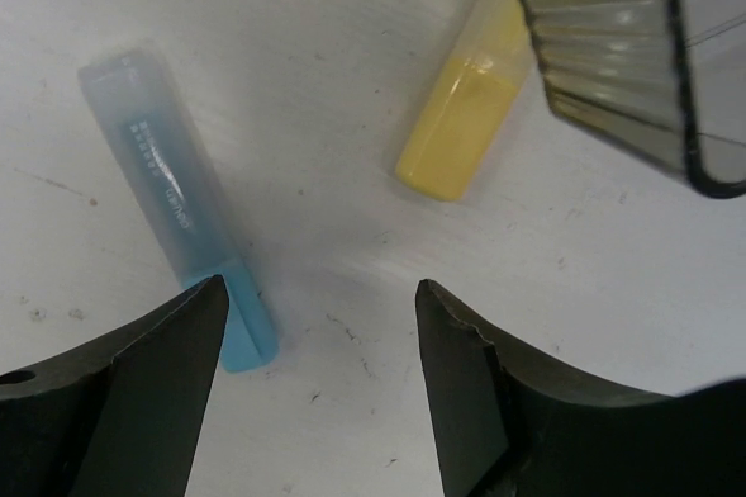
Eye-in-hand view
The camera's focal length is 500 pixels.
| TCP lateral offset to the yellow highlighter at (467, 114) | 4 cm right |
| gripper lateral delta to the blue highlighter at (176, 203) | 5 cm left |
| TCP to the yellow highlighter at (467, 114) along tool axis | 4 cm |
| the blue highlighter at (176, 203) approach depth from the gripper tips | 3 cm |
